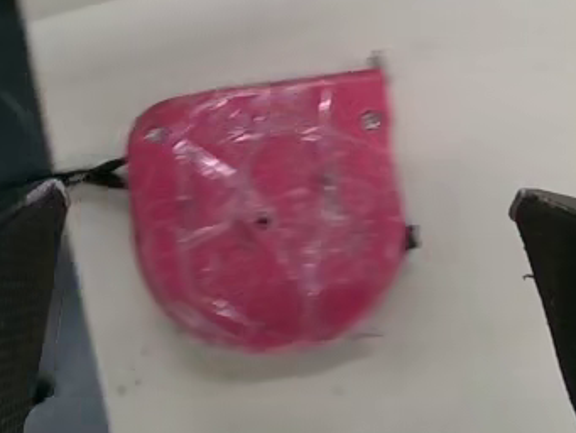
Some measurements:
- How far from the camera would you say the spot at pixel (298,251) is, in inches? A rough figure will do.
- 5 in
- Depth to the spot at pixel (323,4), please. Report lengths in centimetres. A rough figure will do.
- 16 cm
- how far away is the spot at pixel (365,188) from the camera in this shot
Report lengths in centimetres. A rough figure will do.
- 14 cm
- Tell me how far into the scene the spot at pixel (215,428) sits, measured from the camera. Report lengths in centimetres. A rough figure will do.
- 15 cm
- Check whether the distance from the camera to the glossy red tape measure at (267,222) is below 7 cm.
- No
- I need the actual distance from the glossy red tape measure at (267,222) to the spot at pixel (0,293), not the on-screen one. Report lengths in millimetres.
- 70 mm
